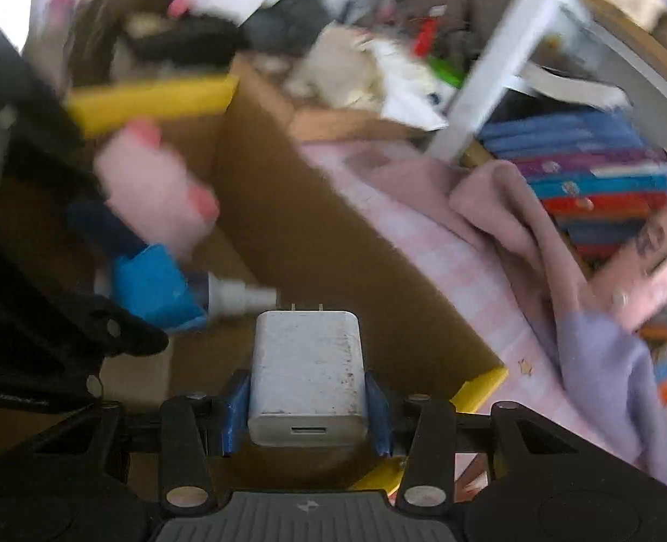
(1) Tell me if the point at column 568, row 174 is farther away than the point at column 313, row 260.
Solution: yes
(2) i need the depth for the point at column 490, row 388
Measure in mm. No need to be exact.
Solution: The camera is 157 millimetres from the point at column 490, row 388.
(3) Could you estimate how far the point at column 569, row 233 is from the camera, in mm? No need to be exact.
Solution: The camera is 490 millimetres from the point at column 569, row 233.
(4) How much distance lies between the point at column 285, row 196 and the point at column 284, row 85, point to point, in mm? No need to be exact.
Solution: I'd say 252 millimetres.
